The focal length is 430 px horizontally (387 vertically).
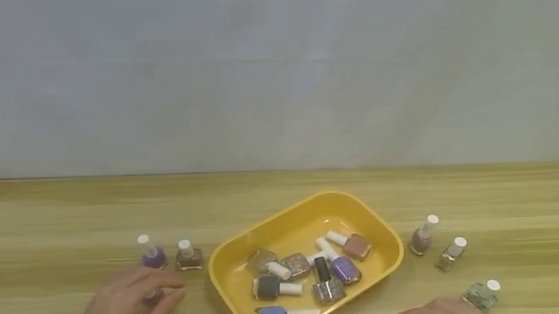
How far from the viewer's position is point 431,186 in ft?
2.34

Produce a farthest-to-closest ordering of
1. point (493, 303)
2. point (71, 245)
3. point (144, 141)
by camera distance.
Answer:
point (144, 141) > point (71, 245) > point (493, 303)

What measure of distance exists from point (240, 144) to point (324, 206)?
176 mm

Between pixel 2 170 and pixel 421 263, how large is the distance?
0.69 m

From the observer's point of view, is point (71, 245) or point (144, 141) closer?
point (71, 245)

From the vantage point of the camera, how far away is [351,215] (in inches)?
25.04

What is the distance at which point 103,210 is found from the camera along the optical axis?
0.66 m

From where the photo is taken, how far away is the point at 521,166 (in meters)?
0.74

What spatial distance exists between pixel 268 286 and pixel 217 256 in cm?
8.4

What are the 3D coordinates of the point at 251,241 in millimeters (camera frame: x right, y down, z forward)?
(-40, 137, 617)

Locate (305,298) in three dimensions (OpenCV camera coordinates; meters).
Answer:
(0.036, 0.214, 0.571)

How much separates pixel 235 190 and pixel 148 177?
0.16 m

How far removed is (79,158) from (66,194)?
0.225ft

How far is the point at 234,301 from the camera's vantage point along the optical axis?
0.57m

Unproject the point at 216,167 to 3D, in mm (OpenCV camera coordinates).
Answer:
(-107, 21, 731)

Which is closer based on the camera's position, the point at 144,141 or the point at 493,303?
the point at 493,303

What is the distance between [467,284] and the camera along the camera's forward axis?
1.910 feet

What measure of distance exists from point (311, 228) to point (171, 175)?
0.27 metres

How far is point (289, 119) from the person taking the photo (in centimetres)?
67.3

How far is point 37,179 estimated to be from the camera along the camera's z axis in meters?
0.73

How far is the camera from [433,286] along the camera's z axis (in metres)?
0.59

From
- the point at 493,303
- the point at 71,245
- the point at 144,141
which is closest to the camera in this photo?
the point at 493,303
